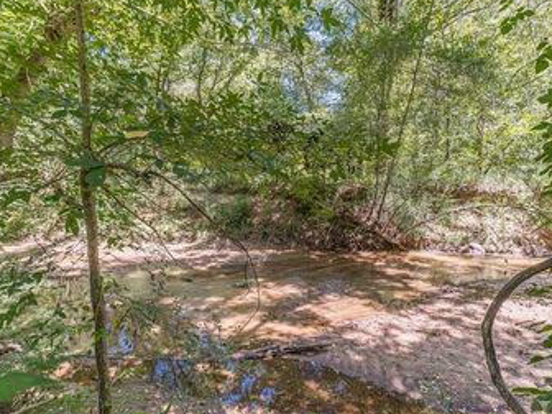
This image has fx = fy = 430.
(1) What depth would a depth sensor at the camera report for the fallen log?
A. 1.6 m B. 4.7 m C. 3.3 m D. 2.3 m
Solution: B.
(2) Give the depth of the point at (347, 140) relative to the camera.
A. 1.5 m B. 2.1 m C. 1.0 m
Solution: B.
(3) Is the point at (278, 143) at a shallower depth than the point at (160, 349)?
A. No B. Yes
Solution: B.
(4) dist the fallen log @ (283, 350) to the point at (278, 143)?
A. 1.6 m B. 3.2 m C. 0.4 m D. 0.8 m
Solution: B.
